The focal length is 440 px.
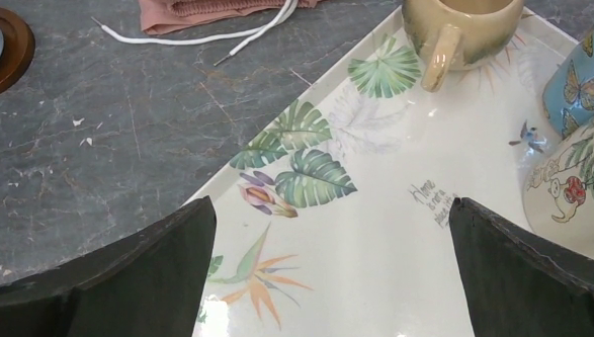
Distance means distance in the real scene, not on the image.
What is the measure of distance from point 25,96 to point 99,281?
0.445 meters

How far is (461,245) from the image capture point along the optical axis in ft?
0.438

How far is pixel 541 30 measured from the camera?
405 mm

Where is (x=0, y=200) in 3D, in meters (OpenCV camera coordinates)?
(-0.264, 0.029, 0.416)

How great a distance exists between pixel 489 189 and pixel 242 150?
0.216 m

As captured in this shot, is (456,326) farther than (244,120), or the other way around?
(244,120)

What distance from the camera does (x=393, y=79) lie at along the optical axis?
1.347ft

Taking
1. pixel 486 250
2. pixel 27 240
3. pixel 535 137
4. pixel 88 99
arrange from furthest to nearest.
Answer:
pixel 88 99
pixel 27 240
pixel 535 137
pixel 486 250

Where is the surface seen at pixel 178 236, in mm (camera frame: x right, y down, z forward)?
(-31, 18, 118)

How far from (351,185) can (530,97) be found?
0.623 ft

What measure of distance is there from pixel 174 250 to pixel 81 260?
0.076 feet

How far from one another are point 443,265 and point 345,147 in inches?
5.15

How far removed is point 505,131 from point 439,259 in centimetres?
13.4

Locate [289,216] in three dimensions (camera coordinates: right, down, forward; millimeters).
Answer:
(-5, 40, 375)

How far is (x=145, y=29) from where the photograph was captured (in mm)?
456

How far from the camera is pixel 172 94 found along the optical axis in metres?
0.436

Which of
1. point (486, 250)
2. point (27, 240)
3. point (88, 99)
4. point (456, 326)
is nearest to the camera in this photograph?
point (486, 250)

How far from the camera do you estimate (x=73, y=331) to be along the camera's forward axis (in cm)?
7.4

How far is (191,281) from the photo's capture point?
0.423 ft

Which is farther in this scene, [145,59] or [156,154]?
[145,59]

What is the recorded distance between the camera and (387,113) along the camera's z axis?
1.307 ft

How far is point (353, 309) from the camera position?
343mm

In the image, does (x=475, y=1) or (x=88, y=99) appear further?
(x=88, y=99)
